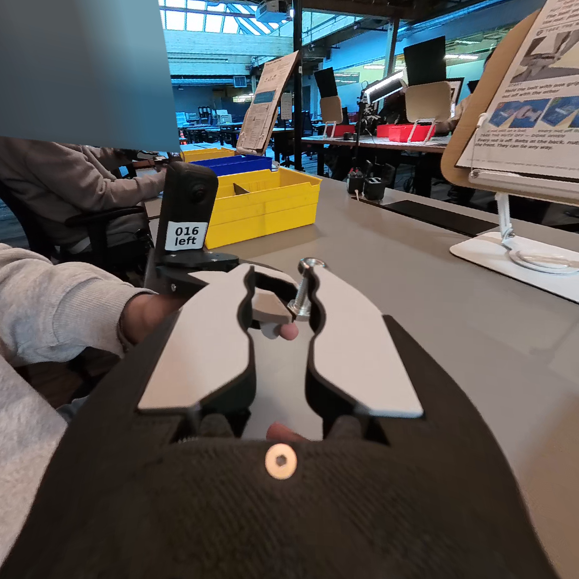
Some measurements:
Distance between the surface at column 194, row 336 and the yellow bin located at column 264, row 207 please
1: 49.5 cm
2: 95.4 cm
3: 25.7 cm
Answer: 1
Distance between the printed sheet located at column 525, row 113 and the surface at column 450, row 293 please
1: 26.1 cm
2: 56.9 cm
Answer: 1
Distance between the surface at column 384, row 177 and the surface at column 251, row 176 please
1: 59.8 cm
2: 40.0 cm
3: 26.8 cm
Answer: 2
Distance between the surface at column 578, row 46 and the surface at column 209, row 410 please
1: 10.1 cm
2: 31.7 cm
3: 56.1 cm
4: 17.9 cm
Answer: 3
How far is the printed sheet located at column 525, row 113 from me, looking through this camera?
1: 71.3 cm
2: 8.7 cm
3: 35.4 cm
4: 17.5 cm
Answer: 3
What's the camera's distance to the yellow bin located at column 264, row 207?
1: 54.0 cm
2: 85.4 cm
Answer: 1
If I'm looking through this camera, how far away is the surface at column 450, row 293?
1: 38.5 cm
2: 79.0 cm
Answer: 1
